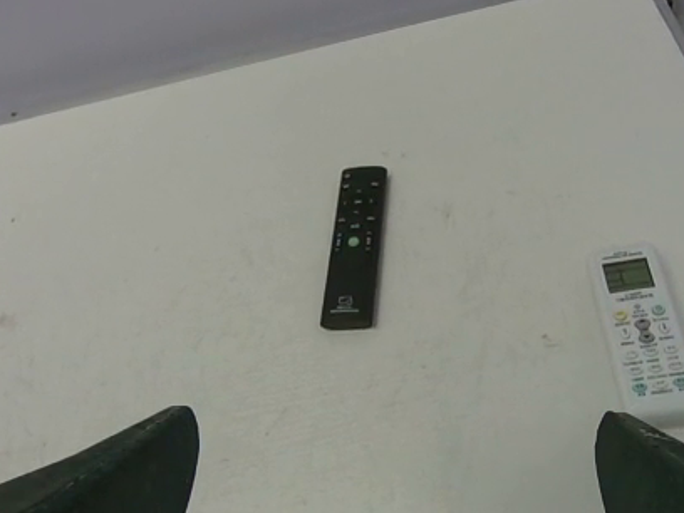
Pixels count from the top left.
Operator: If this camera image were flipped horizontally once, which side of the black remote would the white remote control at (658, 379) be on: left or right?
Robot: Left
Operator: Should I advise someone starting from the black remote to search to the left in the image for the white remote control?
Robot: No
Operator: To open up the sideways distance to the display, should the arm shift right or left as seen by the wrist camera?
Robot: Left
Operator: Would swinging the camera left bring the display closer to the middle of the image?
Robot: No
